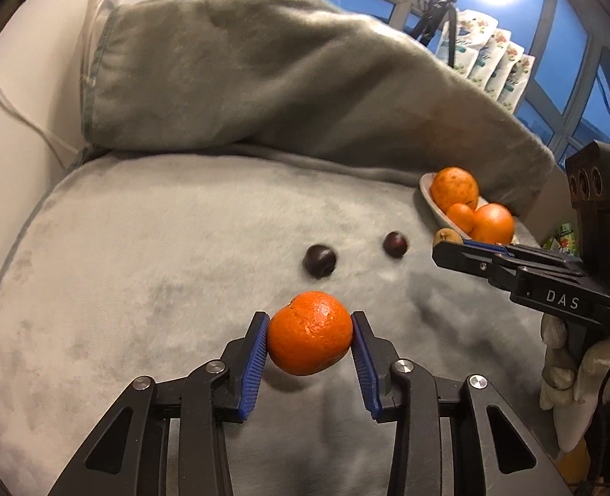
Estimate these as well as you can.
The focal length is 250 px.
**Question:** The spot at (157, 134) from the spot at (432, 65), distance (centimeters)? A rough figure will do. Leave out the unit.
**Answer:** 34

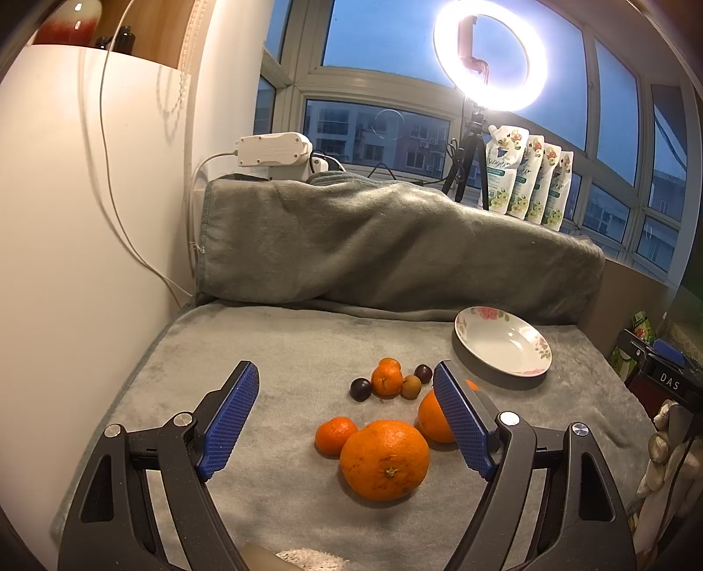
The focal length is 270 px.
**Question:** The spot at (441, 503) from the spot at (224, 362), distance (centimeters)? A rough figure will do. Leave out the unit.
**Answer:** 29

